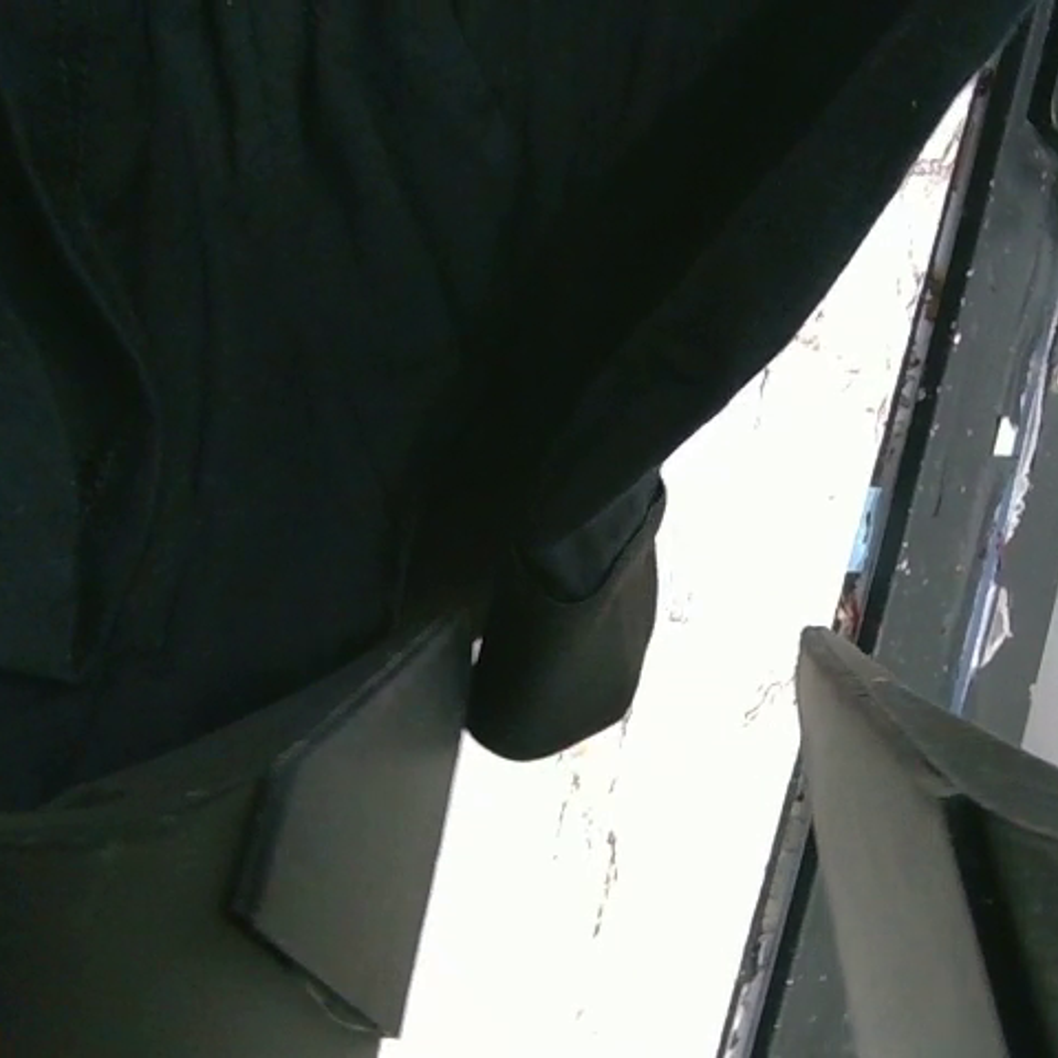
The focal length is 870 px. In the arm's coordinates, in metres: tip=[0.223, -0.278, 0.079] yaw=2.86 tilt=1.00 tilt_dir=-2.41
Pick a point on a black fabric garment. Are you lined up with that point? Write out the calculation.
Black fabric garment: pixel (338, 298)
Spot straight below the gripper: (449, 604)
Error right in the image ≈ -0.030 m
Error up in the image ≈ 0.063 m
Image right, in the arm's axes = (cos(yaw), sin(yaw)) = (cos(2.86), sin(2.86)) = (-0.961, 0.278)
Image up, in the arm's axes = (-sin(yaw), cos(yaw)) = (-0.278, -0.961)
Move = error right · image right + error up · image up = -0.030 · (-0.961, 0.278) + 0.063 · (-0.278, -0.961) = (0.011, -0.069) m
New position = tip + move = (0.223, -0.278) + (0.011, -0.069) = (0.234, -0.347) m
Distance to move = √(0.011² + (-0.069)²) = 0.070 m
Lined up (within 0.02 m)? 0.070 ≥ 0.02, so no
